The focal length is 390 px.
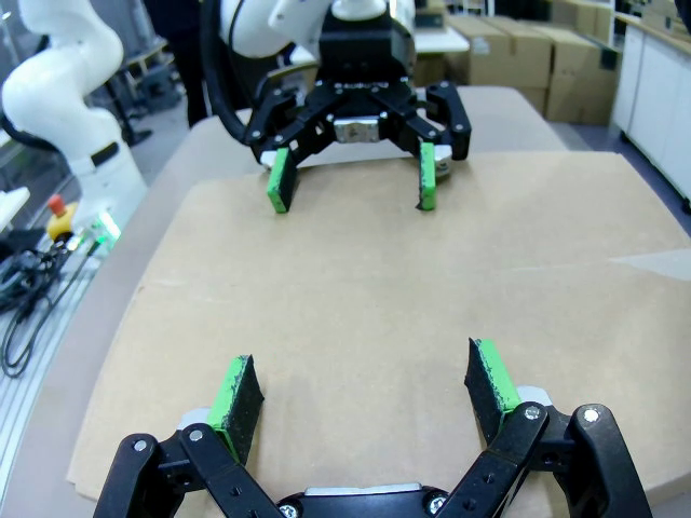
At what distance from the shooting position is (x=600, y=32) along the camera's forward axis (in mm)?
1911

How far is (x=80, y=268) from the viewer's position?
23.58 inches

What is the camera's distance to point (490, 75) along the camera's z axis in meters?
2.01

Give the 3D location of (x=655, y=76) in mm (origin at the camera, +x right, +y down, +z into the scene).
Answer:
(1711, -1057, 1480)

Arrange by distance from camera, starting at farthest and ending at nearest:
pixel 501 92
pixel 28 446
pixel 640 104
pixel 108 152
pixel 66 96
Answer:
pixel 640 104
pixel 501 92
pixel 108 152
pixel 66 96
pixel 28 446

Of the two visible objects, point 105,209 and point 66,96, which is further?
point 105,209

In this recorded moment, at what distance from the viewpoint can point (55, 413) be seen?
0.26 meters

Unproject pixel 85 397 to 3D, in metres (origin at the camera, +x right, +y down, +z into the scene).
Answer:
(-0.227, 0.114, 0.275)

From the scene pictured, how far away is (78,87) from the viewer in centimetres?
46.5

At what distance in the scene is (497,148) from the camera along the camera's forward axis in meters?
0.48

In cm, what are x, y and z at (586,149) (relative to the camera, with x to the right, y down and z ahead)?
(144.8, -70.9, 197.7)

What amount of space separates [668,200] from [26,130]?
251.5 cm

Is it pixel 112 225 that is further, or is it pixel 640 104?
pixel 640 104

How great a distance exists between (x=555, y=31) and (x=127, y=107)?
3523 millimetres

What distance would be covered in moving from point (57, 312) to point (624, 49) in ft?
9.27

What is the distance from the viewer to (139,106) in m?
3.23

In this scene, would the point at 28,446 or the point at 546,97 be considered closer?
the point at 28,446

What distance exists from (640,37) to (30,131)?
2640 millimetres

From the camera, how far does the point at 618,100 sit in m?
1.93

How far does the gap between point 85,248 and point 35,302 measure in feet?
0.54

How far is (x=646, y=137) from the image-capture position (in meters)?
1.75

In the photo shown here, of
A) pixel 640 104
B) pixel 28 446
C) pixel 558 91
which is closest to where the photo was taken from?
pixel 28 446

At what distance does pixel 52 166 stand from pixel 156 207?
9.548 feet
